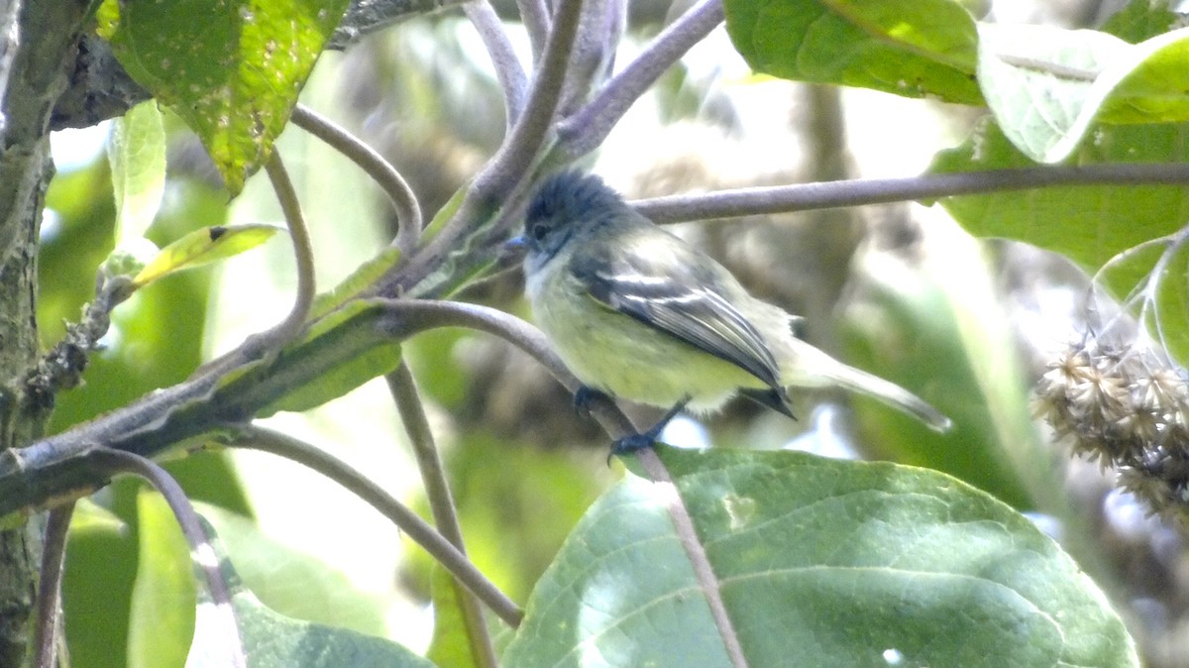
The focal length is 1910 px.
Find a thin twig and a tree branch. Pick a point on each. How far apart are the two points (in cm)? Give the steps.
Thin twig: at (386, 510), depth: about 45.5 cm
Tree branch: at (439, 501), depth: about 49.0 cm
Gap across the image: about 1.0 cm
Depth gap = 49.0 - 45.5 = 3.5 cm
Total distance = sqrt(gap across the image^2 + depth gap^2) = sqrt(1.0^2 + 3.5^2) = 3.6 cm
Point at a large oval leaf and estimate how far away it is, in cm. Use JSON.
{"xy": [813, 573], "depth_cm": 41.3}
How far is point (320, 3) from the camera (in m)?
0.384
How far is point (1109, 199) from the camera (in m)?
0.500
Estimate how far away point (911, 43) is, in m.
0.443
